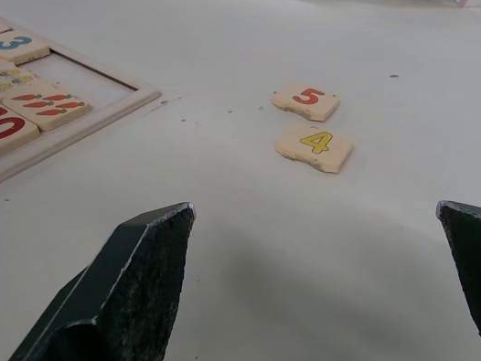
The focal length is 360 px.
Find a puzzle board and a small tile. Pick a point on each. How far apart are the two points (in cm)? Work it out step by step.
Puzzle board: at (113, 93), depth: about 21.0 cm
Small tile: at (306, 143), depth: about 19.1 cm
Difference in the image plane: about 11.6 cm
Depth difference = 21.0 - 19.1 = 1.9 cm
Straight-line distance = sqrt(difference in the image plane^2 + depth difference^2) = sqrt(11.6^2 + 1.9^2) = 11.8 cm
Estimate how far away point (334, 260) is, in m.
0.138
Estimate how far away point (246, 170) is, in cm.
17.4
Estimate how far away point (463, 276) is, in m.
0.090
